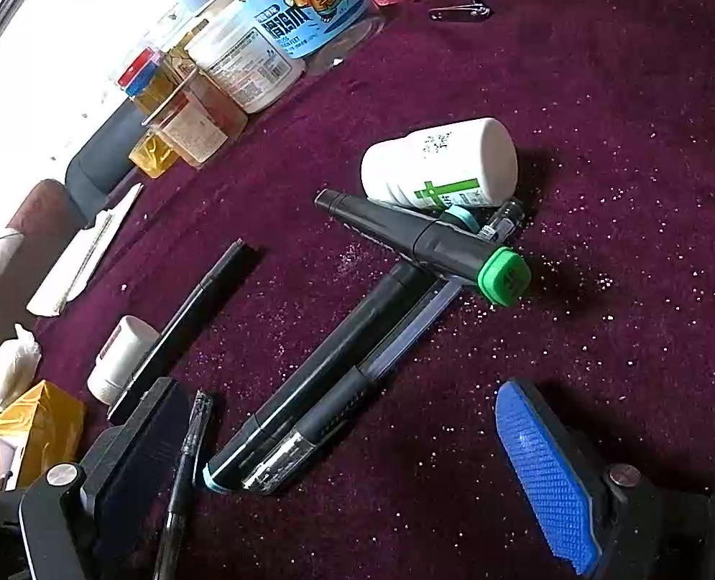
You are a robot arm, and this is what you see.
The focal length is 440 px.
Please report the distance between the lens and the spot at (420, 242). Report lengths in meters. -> About 0.141m.
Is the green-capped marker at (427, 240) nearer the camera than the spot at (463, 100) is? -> yes
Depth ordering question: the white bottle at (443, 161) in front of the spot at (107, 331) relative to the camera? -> yes
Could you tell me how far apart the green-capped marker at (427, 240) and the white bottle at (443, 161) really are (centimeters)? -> approx 3.6cm
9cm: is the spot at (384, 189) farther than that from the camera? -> yes
